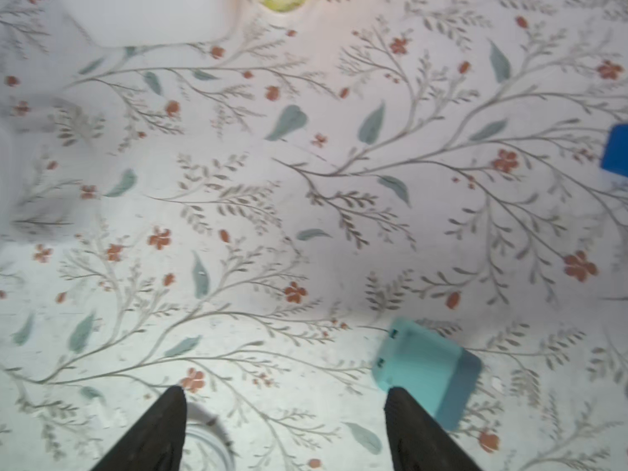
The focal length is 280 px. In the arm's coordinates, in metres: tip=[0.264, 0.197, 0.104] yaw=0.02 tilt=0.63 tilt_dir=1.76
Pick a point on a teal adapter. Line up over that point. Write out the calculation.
Teal adapter: at (426, 372)
Where the gripper would land: (305, 351)
Gap right in the image ≈ 0.068 m
Gap up in the image ≈ -0.003 m
Image right, in the arm's axes = (cos(yaw), sin(yaw)) = (cos(0.02), sin(0.02)) = (1.000, 0.020)
Image up, in the arm's axes = (-sin(yaw), cos(yaw)) = (-0.020, 1.000)
Move = gap right · image right + gap up · image up = 0.068 · (1.000, 0.020) + (-0.003) · (-0.020, 1.000) = (0.068, -0.002) m
Goal = tip + move = (0.264, 0.197) + (0.068, -0.002) = (0.332, 0.195) m
Distance to move = √(0.068² + (-0.002)²) = 0.068 m
Lined up before the move (within 0.02 m)? 0.068 ≥ 0.02, so no
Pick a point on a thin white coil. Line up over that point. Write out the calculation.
Thin white coil: at (213, 444)
Where the gripper would land: (305, 351)
Gap right in the image ≈ -0.060 m
Gap up in the image ≈ -0.057 m
Image right, in the arm's axes = (cos(yaw), sin(yaw)) = (cos(0.02), sin(0.02)) = (1.000, 0.020)
Image up, in the arm's axes = (-sin(yaw), cos(yaw)) = (-0.020, 1.000)
Move = gap right · image right + gap up · image up = -0.060 · (1.000, 0.020) + (-0.057) · (-0.020, 1.000) = (-0.059, -0.058) m
Goal = tip + move = (0.264, 0.197) + (-0.059, -0.058) = (0.205, 0.139) m
Distance to move = √((-0.059)² + (-0.058)²) = 0.083 m
Lined up before the move (within 0.02 m)? 0.083 ≥ 0.02, so no
